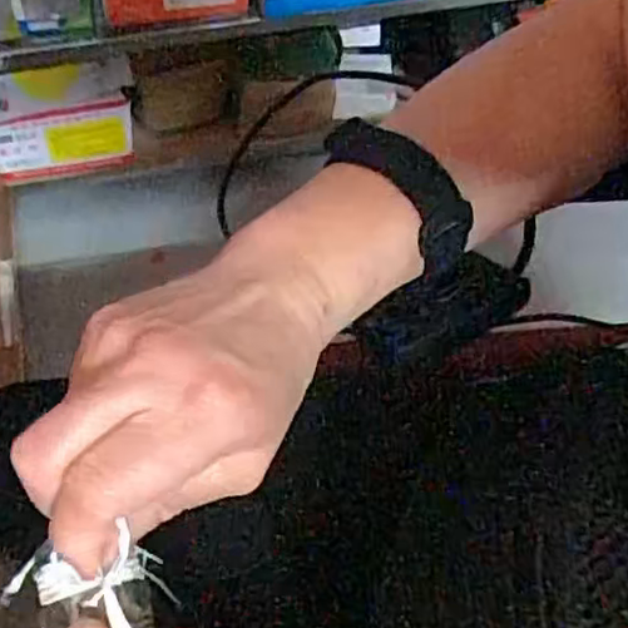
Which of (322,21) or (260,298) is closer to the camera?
(260,298)

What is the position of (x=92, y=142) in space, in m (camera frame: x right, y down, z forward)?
(-0.294, -0.227, 0.986)

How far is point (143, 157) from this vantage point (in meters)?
1.064

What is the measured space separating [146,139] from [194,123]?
0.236ft

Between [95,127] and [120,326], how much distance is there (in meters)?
0.794

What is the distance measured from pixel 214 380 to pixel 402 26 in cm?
95.7

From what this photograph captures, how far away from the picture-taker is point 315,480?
336mm

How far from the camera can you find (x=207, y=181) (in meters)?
1.134

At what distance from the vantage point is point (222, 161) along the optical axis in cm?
111.0

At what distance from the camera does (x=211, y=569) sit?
323 mm

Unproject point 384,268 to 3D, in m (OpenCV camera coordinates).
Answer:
(0.025, -0.017, 0.291)

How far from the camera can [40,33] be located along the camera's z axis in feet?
2.699

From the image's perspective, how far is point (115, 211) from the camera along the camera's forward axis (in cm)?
111.0

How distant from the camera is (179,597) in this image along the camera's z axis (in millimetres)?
318

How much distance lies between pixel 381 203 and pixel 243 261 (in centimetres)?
5.7

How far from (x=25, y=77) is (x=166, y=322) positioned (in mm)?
811

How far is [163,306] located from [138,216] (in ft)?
3.015

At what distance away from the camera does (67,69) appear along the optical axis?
36.31 inches

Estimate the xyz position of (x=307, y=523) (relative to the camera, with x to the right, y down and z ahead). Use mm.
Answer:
(-4, 83, 332)
